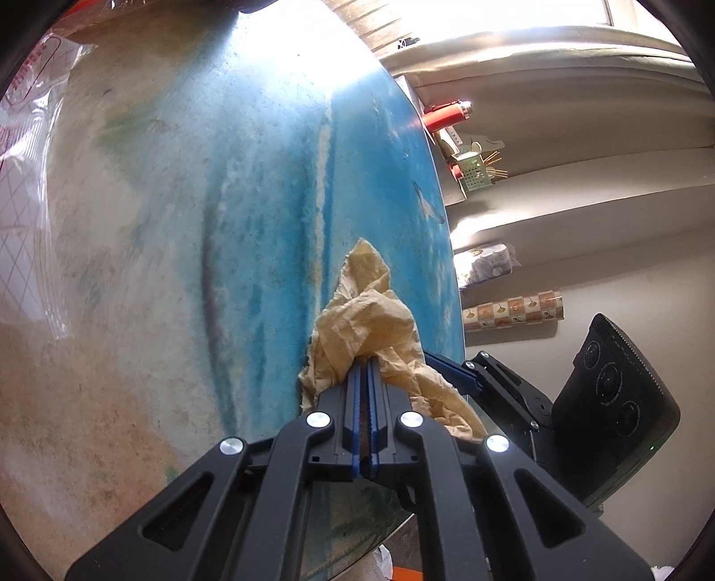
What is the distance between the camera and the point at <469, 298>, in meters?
Looks like 1.686 m.
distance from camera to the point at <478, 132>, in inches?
It's roughly 40.4 in from the lens.
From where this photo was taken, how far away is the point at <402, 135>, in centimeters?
Roughly 29.3 cm.
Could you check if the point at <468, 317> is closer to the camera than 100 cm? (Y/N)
N
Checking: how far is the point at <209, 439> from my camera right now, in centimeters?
7.0 cm or so.
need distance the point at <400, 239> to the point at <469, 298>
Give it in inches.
About 63.9 in.
